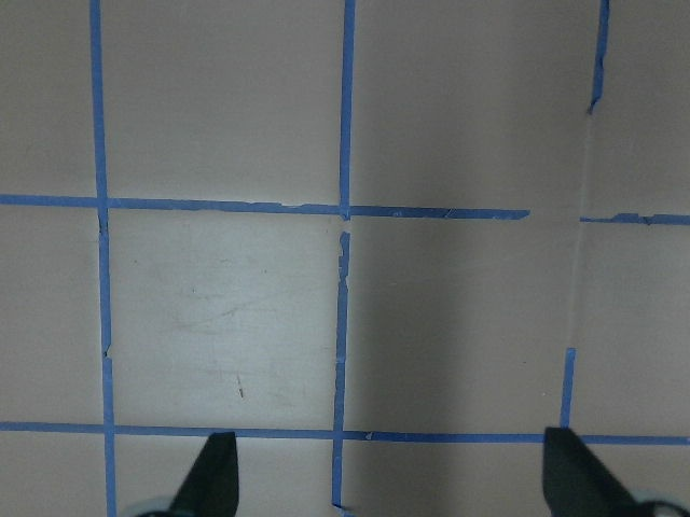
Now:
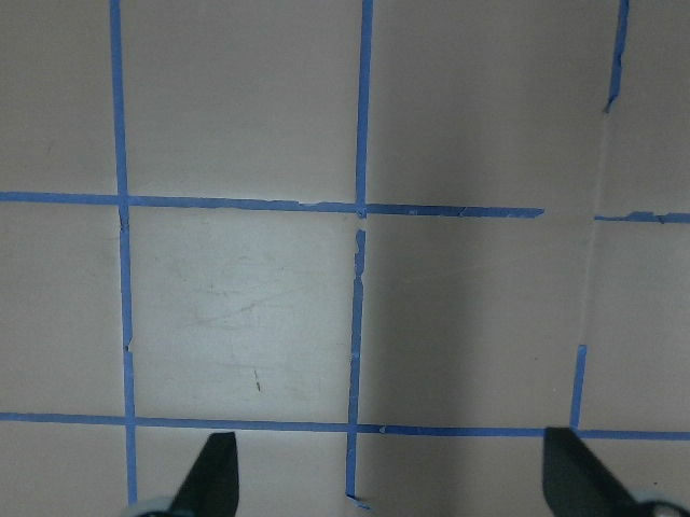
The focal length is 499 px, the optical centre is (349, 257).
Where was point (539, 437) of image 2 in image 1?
[530, 442]
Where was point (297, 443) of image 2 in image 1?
[280, 451]
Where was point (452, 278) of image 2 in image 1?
[438, 281]
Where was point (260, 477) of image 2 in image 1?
[243, 487]
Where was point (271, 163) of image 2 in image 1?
[253, 164]
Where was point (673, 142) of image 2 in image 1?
[657, 143]
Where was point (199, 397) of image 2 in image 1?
[181, 405]
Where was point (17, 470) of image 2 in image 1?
out of view
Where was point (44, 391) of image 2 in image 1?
[20, 399]
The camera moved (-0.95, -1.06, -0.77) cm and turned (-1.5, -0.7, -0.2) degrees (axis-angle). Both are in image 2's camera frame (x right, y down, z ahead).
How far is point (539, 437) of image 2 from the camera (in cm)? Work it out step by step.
Same point in image 1: (530, 442)
Lens distortion: small
Corrected for the turn = (530, 442) rotated by (1.5, 0.7, 0.2) degrees = (535, 429)
Parallax in y = 429 - 437 = -8 px, too small to triangulate
Depth ≈ 54.8 cm
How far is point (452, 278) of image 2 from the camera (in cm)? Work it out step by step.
Same point in image 1: (438, 281)
Lens distortion: small
Corrected for the turn = (438, 281) rotated by (1.5, 0.7, 0.2) degrees = (444, 268)
Parallax in y = 268 - 278 = -10 px
Pixels from centre = 268 - 257 = 11 px
Depth = (focal length × move down - pixels from centre × move ahead) / parallax = (499 × (-1.06) - 11 × (-0.77)) / (-10) = (-528.94 - (-8.47)) / (-10) = -520.47 / (-10) = 52.0 cm
